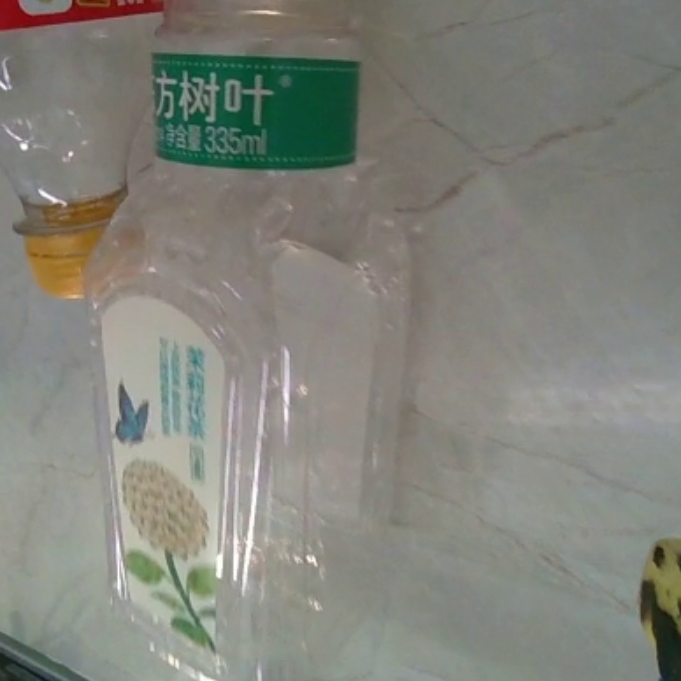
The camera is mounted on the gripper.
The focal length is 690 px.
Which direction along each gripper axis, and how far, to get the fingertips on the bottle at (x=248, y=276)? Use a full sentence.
Along the gripper's own axes, the bottle at (x=248, y=276) is offset from the fingertips by 8 mm to the left, 25 mm up and 45 mm forward.
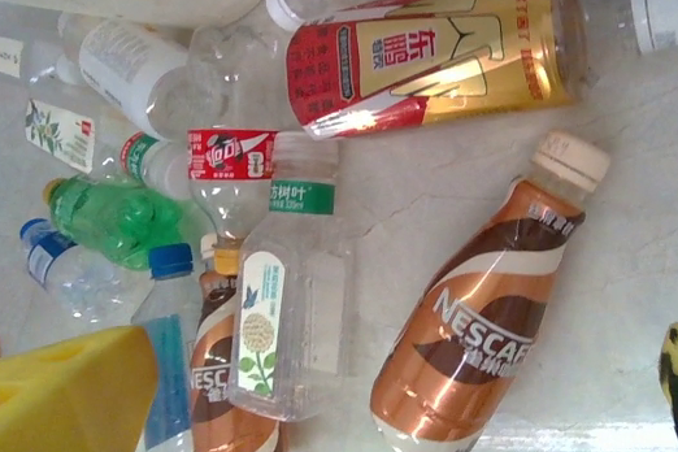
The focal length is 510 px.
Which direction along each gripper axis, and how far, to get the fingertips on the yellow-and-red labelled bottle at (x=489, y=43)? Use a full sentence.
Along the gripper's own axes, the yellow-and-red labelled bottle at (x=489, y=43) is offset from the fingertips by 35 mm to the right, 23 mm up and 139 mm forward.
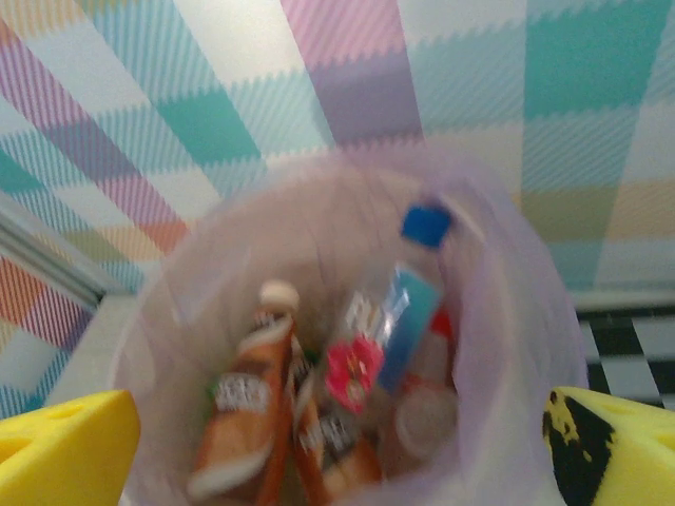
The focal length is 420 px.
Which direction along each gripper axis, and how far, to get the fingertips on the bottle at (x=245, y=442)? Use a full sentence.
Along the gripper's own axes, the bottle at (x=245, y=442) is offset from the fingertips by 57 mm to the left, 148 mm down and 112 mm forward.
